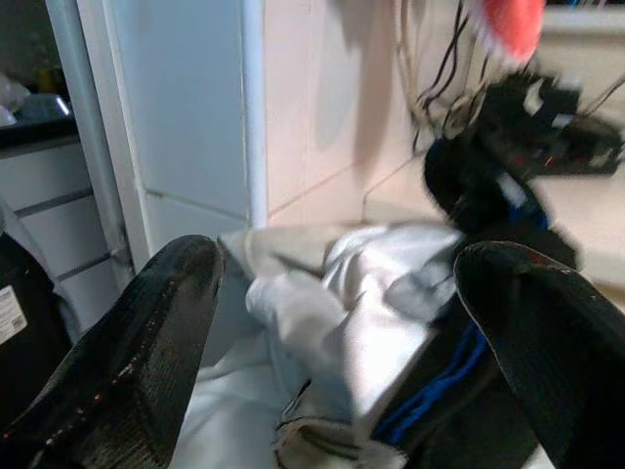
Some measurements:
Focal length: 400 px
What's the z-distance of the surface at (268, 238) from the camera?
29.0 centimetres
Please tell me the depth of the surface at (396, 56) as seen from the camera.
46.3 centimetres
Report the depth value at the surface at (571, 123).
61.0 centimetres
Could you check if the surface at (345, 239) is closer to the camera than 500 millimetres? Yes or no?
yes
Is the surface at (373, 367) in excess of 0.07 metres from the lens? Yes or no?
yes
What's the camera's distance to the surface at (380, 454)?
13.0 centimetres
